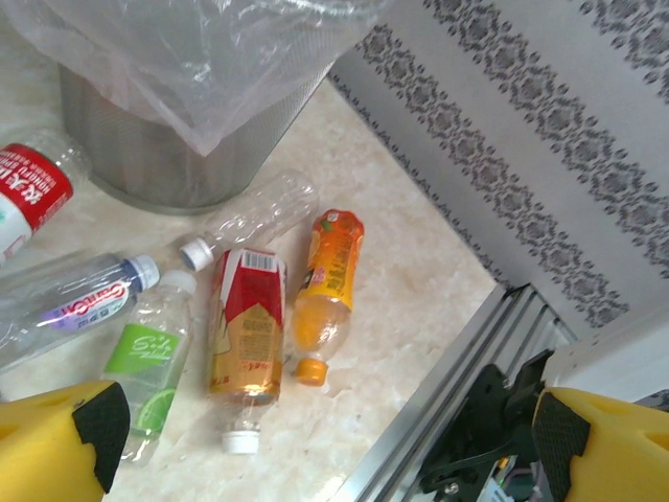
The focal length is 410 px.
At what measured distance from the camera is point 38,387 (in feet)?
1.051

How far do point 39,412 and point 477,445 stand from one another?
0.490 meters

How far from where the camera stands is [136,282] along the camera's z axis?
0.353 m

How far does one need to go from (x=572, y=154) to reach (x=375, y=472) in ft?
1.674

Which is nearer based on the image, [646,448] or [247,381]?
[646,448]

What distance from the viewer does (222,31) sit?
22.3 cm

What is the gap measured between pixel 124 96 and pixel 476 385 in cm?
50.7

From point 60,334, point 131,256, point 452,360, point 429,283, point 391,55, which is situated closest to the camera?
point 60,334

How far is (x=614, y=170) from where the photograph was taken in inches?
22.39

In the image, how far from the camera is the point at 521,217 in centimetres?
68.0

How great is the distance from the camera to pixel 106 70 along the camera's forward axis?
0.929 feet

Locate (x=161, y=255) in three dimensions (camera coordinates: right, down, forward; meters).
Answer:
(-0.170, 0.001, 0.420)

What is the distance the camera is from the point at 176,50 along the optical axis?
0.225 metres

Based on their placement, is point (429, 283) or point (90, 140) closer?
point (90, 140)

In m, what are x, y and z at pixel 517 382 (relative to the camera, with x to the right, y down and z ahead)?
(0.208, 0.140, 0.447)

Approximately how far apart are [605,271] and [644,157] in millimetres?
179

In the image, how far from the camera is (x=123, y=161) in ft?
1.241

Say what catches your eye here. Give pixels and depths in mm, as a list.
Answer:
- orange bottle (330,288): 428 mm
- red-and-gold bottle (248,325): 361 mm
